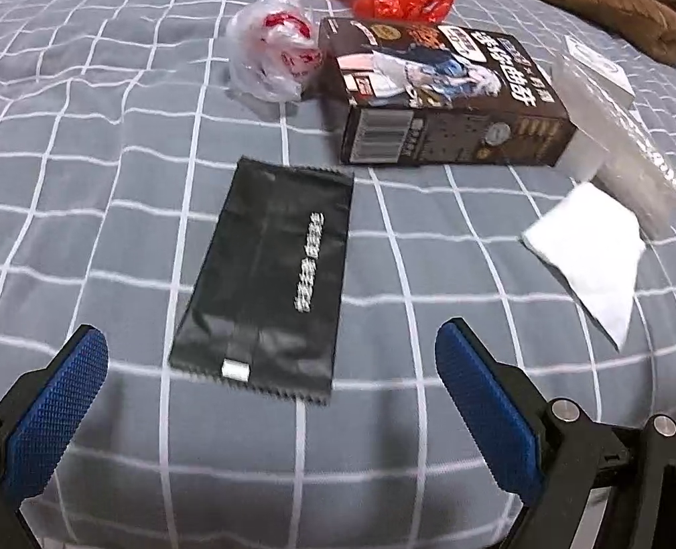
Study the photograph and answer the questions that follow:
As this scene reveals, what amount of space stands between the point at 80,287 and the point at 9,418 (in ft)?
0.34

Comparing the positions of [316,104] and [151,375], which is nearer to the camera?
[151,375]

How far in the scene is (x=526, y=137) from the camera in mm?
227

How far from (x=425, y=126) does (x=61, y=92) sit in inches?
9.21

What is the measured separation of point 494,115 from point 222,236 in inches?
6.31

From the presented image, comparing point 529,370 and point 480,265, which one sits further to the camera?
point 480,265

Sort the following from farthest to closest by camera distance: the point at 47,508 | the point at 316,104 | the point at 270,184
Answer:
the point at 316,104
the point at 270,184
the point at 47,508

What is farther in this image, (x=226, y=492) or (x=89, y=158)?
(x=89, y=158)

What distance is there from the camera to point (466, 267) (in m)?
0.20

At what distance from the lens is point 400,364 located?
0.540ft

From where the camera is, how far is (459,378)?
10.5 centimetres

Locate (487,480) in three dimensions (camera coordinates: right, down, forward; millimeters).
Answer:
(67, 91, 156)

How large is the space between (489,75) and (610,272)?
5.34 inches

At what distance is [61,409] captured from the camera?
0.252 feet

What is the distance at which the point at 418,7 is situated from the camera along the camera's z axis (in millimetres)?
283

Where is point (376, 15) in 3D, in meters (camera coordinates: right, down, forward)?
(0.038, -0.203, 0.281)

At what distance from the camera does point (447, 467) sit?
0.15 m

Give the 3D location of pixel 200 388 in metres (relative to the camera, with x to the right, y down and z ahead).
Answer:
(-0.049, 0.043, 0.142)

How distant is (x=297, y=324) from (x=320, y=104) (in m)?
0.15

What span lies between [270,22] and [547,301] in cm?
21.3

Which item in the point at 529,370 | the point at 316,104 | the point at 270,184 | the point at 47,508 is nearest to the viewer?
the point at 47,508

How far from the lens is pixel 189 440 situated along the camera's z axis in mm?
136

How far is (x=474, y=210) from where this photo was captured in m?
0.22
